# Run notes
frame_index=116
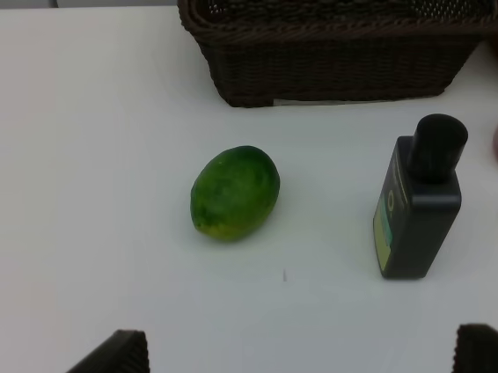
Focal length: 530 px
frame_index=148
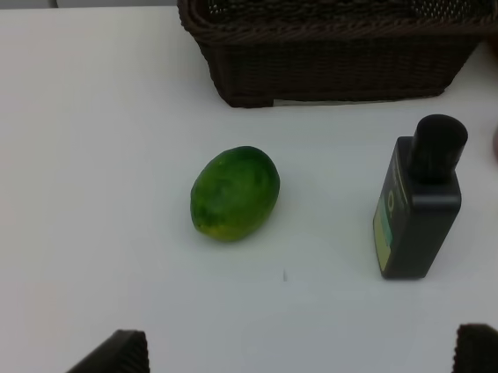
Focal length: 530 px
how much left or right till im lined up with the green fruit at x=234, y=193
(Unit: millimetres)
40 to the left
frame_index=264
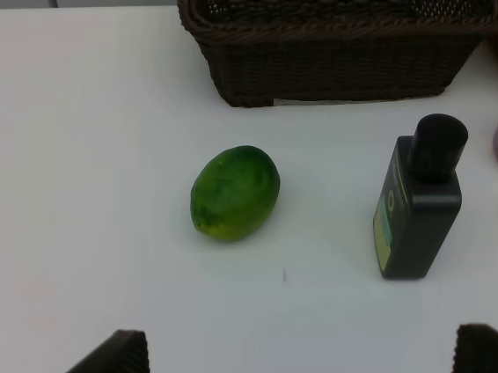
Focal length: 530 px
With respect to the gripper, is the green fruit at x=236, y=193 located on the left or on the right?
left
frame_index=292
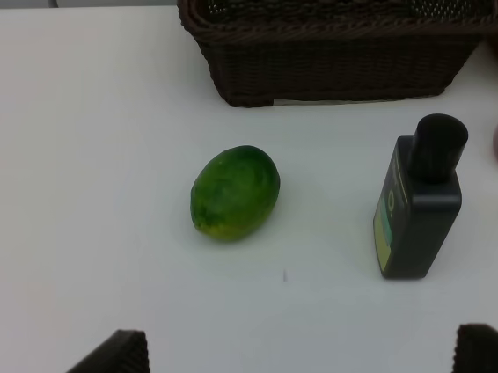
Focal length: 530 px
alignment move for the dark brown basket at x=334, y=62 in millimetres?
43 to the right / 12 up
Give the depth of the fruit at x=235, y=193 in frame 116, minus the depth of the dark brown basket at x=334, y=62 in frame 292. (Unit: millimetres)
-93
